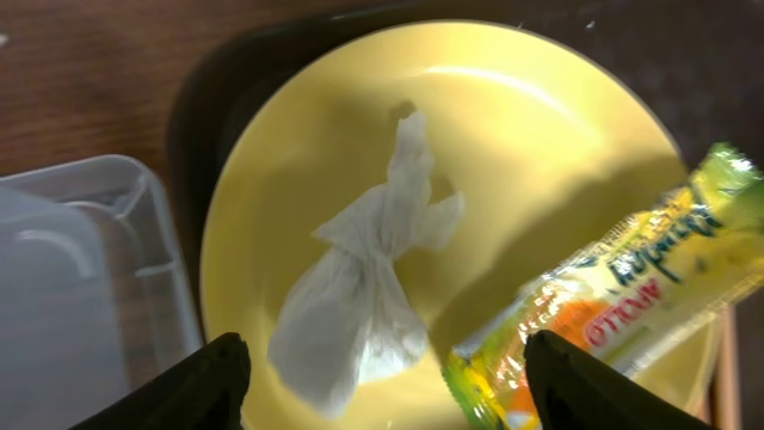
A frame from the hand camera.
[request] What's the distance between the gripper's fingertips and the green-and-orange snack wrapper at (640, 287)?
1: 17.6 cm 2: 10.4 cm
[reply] 2
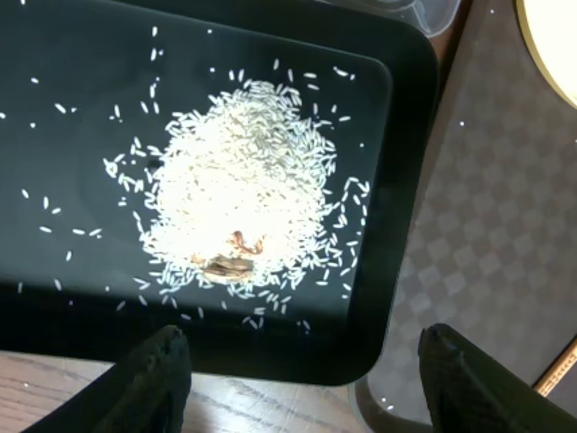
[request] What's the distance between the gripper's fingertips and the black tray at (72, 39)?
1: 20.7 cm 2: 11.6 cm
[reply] 1
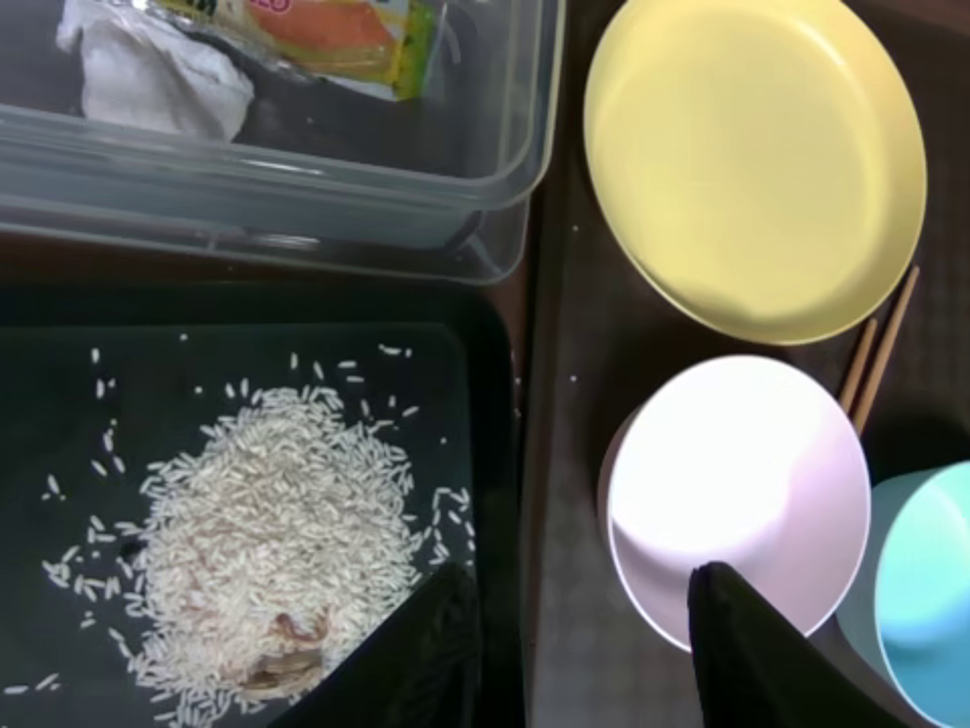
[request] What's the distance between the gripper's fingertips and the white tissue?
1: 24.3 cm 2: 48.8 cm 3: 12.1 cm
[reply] 1
